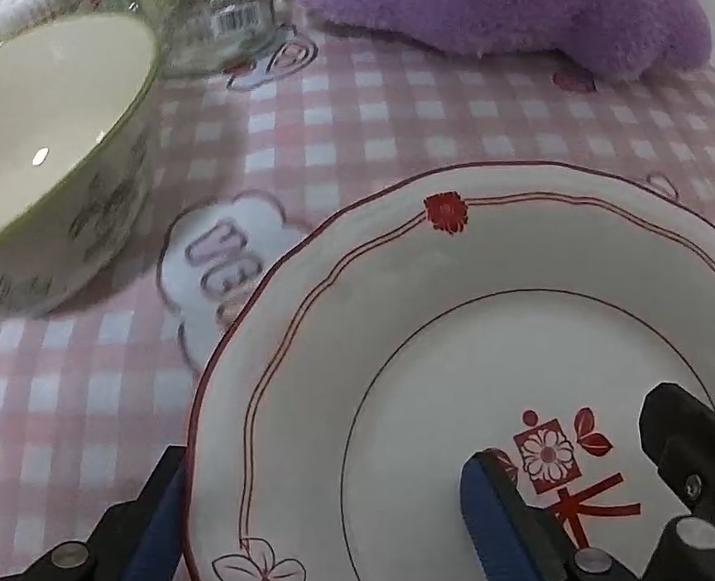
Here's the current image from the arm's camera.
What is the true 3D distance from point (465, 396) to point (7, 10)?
Estimated: 27.6 cm.

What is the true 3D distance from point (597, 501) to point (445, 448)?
Estimated: 4.6 cm.

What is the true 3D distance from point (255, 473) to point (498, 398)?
Estimated: 6.8 cm.

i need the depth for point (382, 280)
It's about 13.1 cm away.

